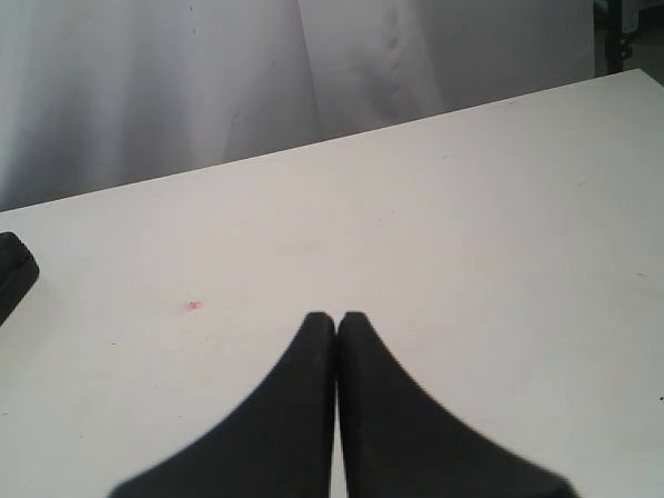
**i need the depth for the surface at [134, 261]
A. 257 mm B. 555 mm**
B

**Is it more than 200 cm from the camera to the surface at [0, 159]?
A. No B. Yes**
A

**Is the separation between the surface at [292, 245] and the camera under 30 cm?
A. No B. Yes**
A

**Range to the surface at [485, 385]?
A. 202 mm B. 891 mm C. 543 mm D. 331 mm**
D

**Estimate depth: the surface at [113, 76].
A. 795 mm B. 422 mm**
A

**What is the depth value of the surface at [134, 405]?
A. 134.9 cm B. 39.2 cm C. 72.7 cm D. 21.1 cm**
B

